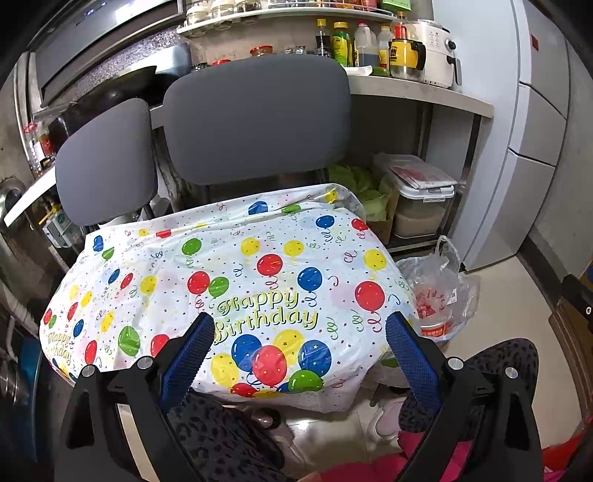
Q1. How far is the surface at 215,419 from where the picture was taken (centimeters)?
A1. 28.6

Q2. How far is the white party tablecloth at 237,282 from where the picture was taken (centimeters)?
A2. 35.3

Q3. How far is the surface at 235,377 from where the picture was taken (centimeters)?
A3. 24.9

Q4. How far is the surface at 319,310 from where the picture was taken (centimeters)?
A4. 30.3

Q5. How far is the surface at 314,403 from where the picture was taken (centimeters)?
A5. 32.8

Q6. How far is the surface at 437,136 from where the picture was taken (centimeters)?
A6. 83.6

